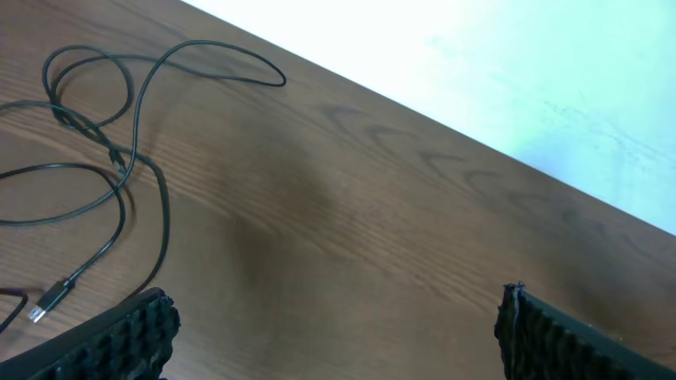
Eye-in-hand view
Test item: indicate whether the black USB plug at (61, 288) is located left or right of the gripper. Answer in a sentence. In the photo, the black USB plug at (61, 288) is found to the left of the gripper.
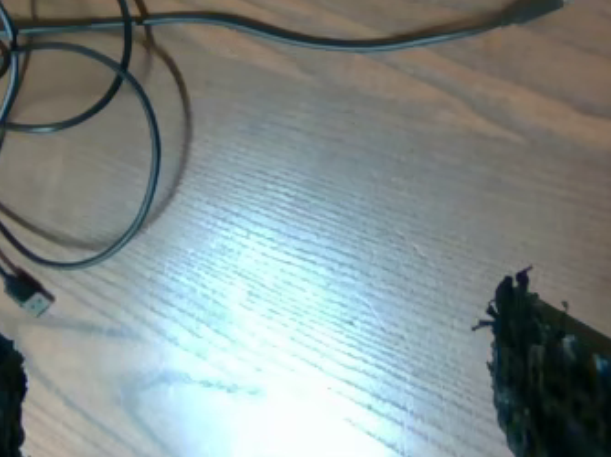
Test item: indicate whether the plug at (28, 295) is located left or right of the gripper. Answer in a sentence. In the photo, the plug at (28, 295) is found to the left of the gripper.
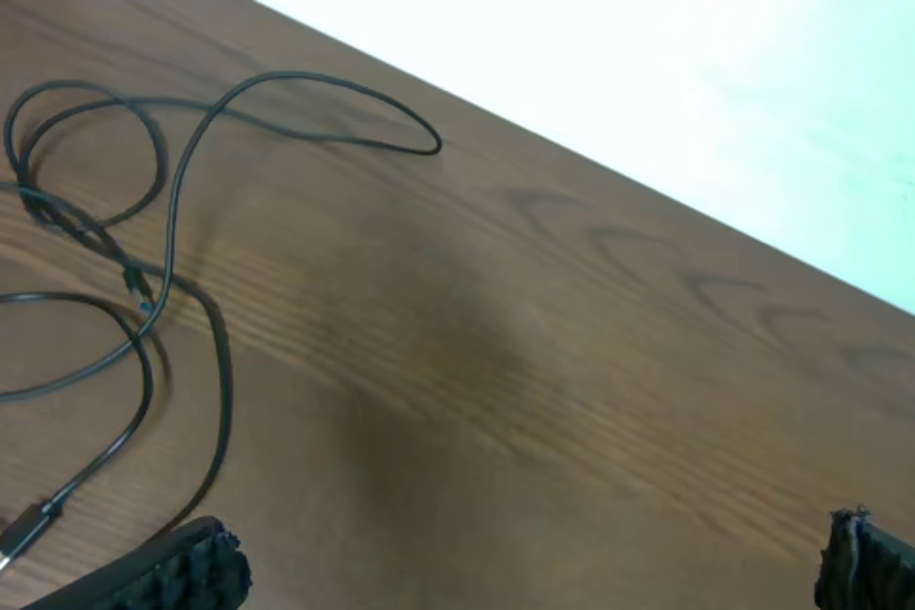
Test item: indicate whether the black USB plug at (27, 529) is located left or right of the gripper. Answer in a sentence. In the photo, the black USB plug at (27, 529) is found to the left of the gripper.
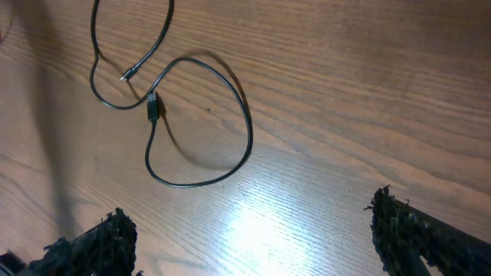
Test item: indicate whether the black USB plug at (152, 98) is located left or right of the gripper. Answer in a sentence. In the photo, the black USB plug at (152, 98) is found to the left of the gripper.
